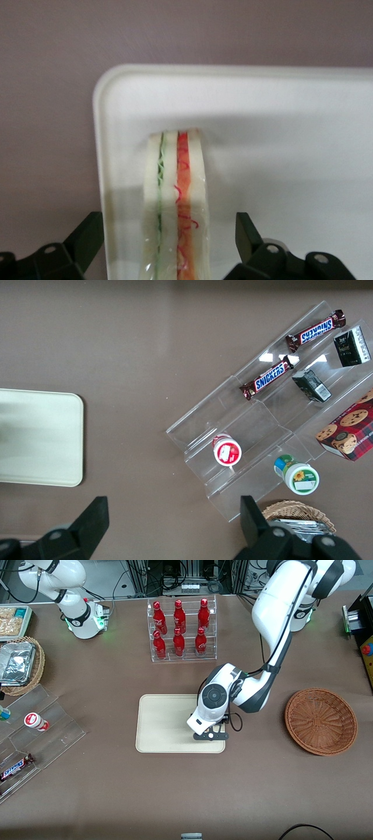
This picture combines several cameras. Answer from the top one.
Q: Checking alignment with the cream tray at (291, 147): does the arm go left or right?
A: right
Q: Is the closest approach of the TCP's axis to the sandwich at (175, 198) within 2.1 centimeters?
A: yes
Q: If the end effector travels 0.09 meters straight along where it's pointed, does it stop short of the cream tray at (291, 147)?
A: no
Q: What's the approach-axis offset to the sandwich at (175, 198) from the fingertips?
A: 0.2 inches
